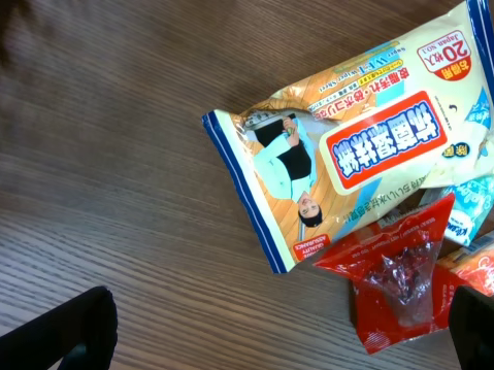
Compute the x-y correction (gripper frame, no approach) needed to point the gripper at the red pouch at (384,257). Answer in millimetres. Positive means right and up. +73, -78
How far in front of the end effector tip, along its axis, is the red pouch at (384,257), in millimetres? 122
